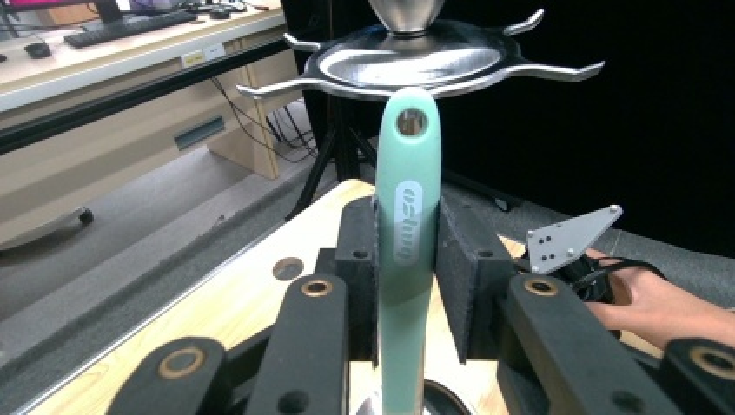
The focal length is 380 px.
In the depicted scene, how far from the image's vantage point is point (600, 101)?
118.4 centimetres

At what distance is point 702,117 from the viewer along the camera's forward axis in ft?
3.485

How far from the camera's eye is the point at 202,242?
5.040ft

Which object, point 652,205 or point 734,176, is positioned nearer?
point 734,176

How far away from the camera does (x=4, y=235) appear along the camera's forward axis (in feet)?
3.681

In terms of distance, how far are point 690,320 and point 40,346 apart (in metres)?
1.612

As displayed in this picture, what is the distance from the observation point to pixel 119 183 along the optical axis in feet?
4.341

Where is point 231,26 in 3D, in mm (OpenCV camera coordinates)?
(-523, -696, 1445)

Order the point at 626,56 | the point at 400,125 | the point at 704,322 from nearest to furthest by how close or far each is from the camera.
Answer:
the point at 400,125 → the point at 704,322 → the point at 626,56

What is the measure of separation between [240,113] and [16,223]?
840 millimetres

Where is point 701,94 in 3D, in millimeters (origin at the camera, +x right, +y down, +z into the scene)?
(924, -313, 1035)

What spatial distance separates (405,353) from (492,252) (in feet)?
0.238

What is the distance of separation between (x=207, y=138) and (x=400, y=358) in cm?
158.9

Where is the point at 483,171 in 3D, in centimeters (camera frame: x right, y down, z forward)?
(48.9, -15.3, 158.4)

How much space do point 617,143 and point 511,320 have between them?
1421 mm

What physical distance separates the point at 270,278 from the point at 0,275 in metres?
1.552

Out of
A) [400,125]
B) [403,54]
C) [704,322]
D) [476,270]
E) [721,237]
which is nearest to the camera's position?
[476,270]

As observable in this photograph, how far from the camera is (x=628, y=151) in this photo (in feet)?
4.008

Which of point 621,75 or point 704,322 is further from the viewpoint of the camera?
point 621,75

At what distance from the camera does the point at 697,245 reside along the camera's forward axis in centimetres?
127.7

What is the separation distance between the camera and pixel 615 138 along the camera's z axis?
1219mm

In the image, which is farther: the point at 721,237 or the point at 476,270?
the point at 721,237

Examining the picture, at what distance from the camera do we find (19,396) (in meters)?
1.068
